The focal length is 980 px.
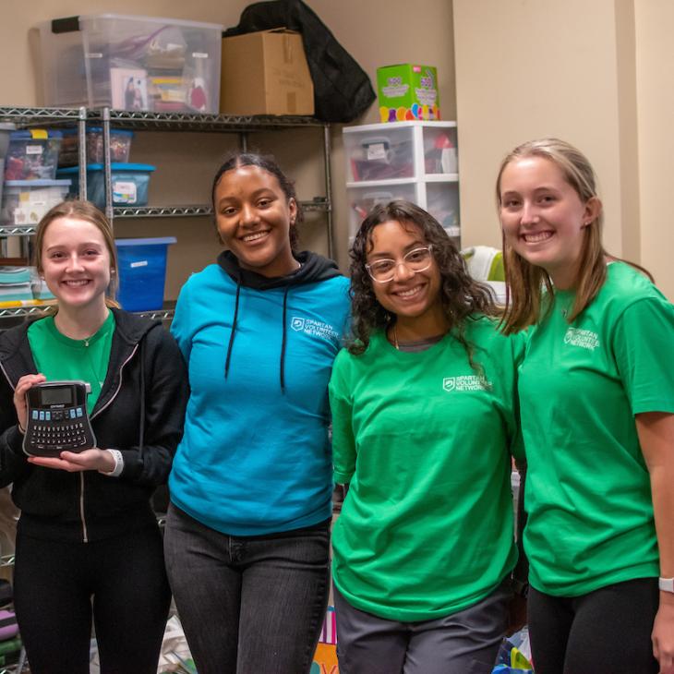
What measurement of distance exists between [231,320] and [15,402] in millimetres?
444

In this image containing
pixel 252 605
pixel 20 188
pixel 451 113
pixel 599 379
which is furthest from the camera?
pixel 451 113

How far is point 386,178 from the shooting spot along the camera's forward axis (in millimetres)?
3953

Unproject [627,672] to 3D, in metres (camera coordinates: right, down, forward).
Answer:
(0.43, 0.49, 1.44)

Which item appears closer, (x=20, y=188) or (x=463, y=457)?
(x=463, y=457)

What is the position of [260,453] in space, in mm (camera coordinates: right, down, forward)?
(-142, 218, 1829)

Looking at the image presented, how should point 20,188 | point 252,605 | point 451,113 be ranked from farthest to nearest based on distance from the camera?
1. point 451,113
2. point 20,188
3. point 252,605

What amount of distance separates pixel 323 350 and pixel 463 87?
221 centimetres

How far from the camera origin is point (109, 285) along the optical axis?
223cm

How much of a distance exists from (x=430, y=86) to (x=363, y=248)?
7.39ft

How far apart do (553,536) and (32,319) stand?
3.83ft

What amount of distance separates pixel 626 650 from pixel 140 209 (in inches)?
108

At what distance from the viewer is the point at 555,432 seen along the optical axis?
1.50 m

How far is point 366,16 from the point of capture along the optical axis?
13.8 ft

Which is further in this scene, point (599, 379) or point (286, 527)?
point (286, 527)

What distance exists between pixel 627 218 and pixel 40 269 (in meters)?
2.16

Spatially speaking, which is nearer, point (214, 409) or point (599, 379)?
point (599, 379)

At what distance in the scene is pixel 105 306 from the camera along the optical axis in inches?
80.8

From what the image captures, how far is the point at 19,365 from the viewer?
1939 millimetres

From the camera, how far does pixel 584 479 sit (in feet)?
4.85

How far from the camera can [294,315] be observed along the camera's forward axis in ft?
6.28

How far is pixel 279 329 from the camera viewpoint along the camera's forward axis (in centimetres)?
190

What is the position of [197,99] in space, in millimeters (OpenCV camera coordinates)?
(-556, -946, 3900)
